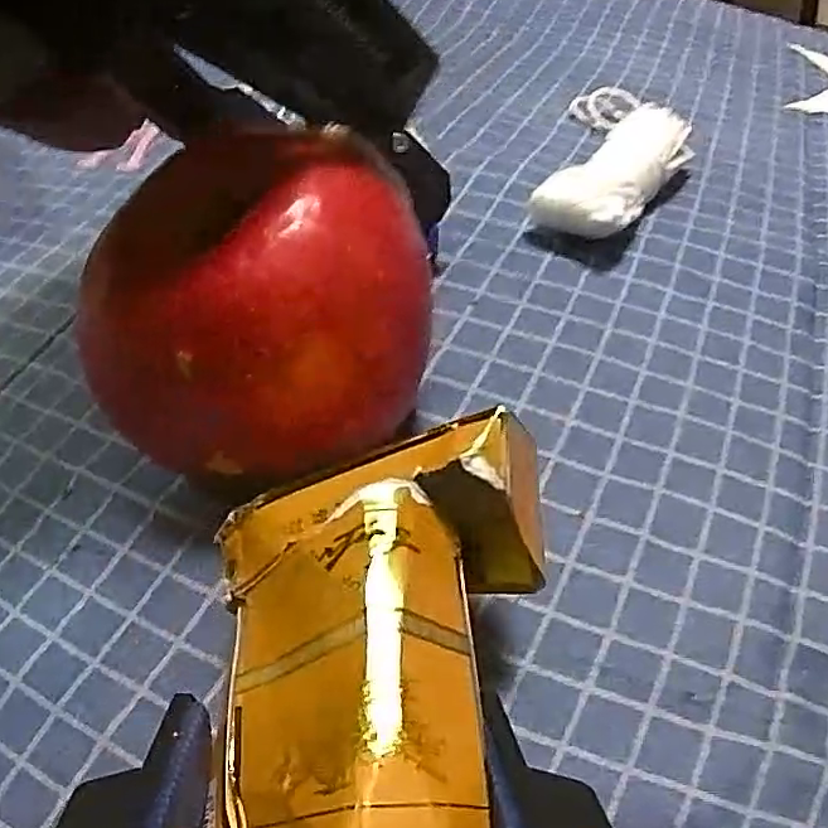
Suppose the image were accidentally flipped top-to-bottom. On which side of centre would the apple then be, left or right?
=> left
Is the left half of the image free of the apple?
=> no
